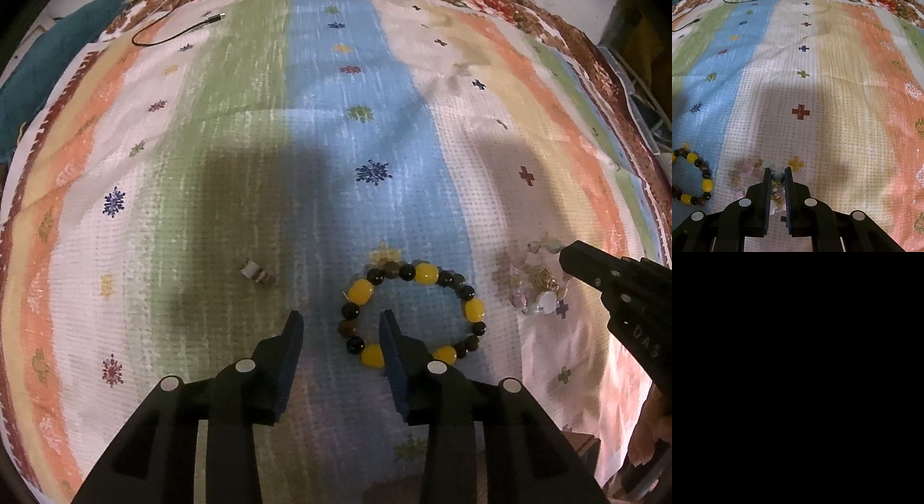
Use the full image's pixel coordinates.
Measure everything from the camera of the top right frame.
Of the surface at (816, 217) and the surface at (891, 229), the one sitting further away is the surface at (891, 229).
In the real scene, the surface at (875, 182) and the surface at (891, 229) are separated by 6.4 centimetres, point to point.
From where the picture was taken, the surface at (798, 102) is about 18.0 centimetres away.
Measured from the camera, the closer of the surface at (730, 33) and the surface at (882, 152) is the surface at (882, 152).
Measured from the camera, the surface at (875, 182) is 14.6 centimetres away.
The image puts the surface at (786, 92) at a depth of 18.6 centimetres.
